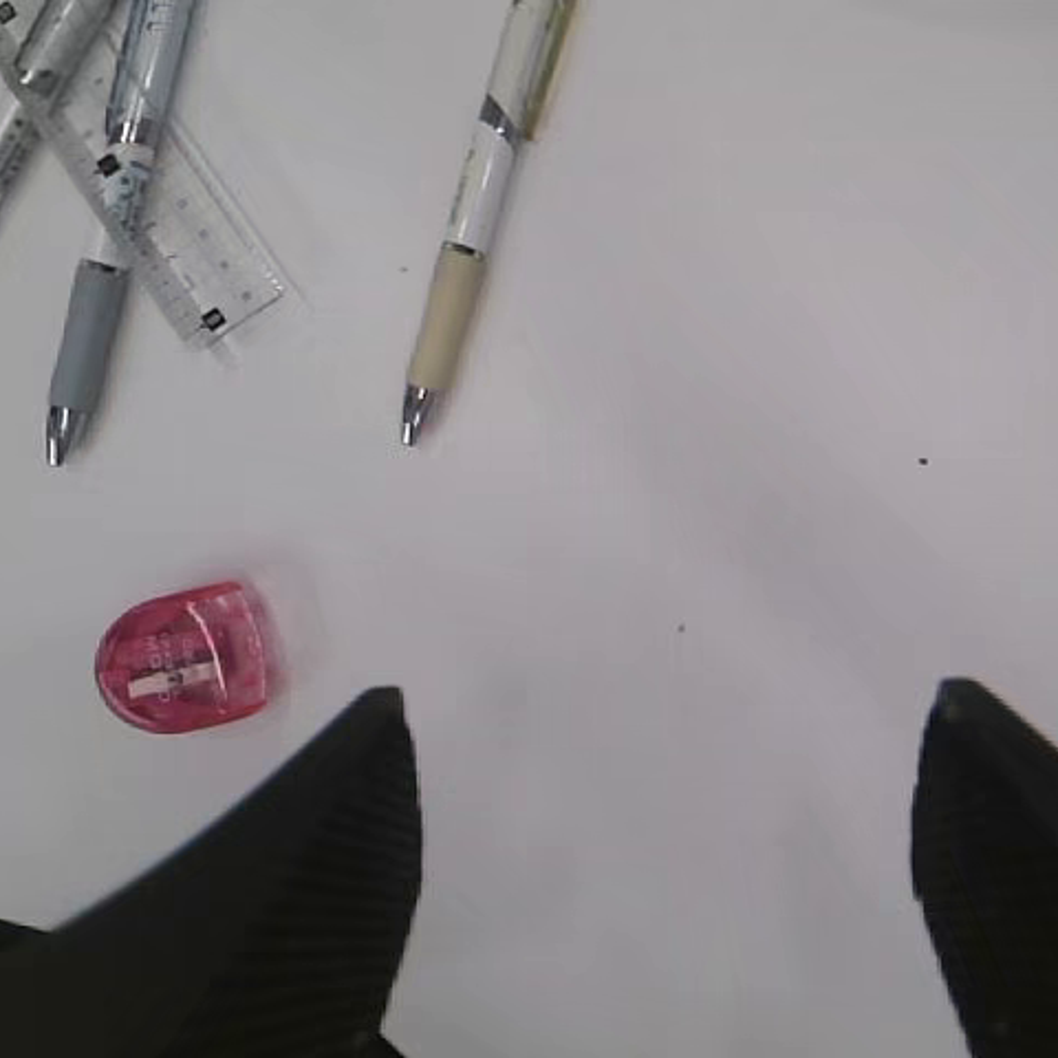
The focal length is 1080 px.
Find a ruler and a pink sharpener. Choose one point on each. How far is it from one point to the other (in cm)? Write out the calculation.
Ruler: at (192, 254), depth ≈ 29.7 cm
Pink sharpener: at (179, 657), depth ≈ 28.4 cm
Offset across the image ≈ 10.8 cm
Depth offset = 29.7 − 28.4 = 1.3 cm
Straight-line distance = √(offset across the image² + depth offset²) = √(10.8² + 1.3²) = 10.9 cm
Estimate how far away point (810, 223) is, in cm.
29.5
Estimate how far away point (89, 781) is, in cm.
30.0
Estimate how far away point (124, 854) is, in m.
0.300
